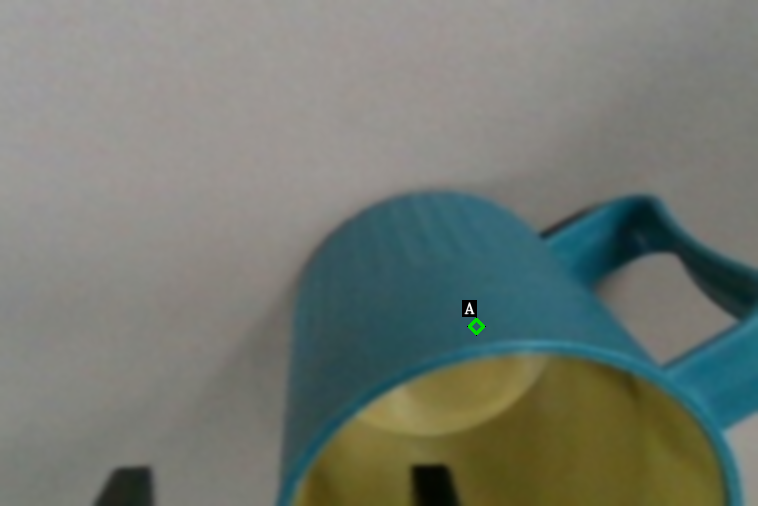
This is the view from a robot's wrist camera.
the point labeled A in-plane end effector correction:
35 millimetres right and 38 millimetres up
